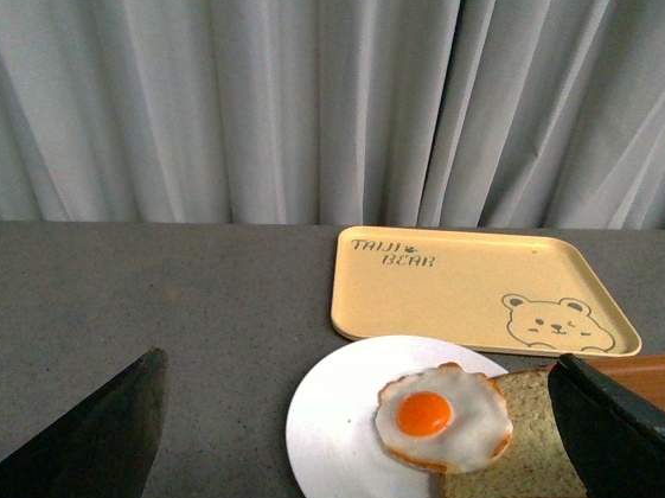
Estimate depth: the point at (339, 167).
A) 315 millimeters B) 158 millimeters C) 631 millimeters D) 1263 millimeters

C

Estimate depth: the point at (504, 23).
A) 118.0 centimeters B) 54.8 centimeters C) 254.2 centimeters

B

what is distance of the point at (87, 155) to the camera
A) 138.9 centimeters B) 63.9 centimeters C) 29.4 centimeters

B

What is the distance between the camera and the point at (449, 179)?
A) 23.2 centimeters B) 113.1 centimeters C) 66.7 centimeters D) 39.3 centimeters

C

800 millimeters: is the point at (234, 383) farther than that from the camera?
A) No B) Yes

A

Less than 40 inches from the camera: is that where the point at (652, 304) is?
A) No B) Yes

B

